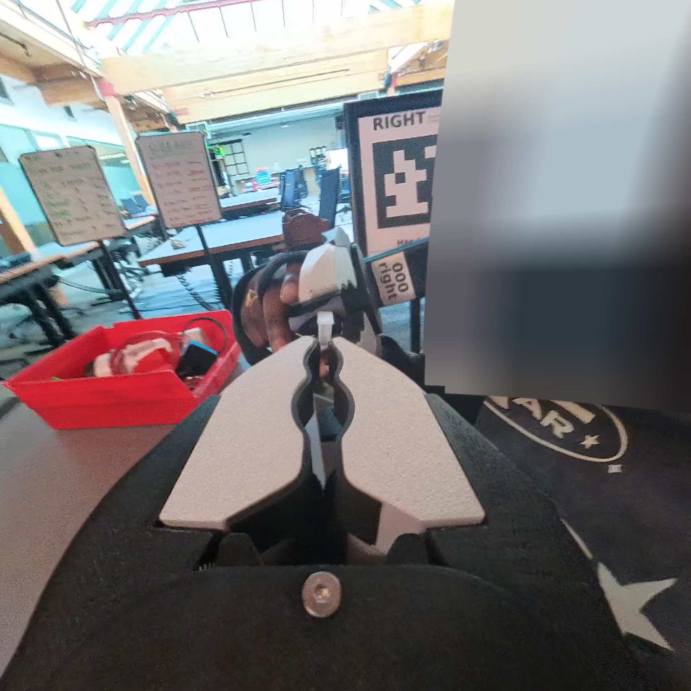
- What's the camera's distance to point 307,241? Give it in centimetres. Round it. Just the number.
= 208
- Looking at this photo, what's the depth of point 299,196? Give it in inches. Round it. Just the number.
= 183
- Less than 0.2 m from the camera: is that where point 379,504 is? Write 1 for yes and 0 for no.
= 1
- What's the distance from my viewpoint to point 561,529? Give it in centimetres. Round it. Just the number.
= 6
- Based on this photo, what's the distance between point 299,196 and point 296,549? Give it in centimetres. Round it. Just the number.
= 494
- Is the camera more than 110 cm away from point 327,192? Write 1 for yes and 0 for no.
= 1
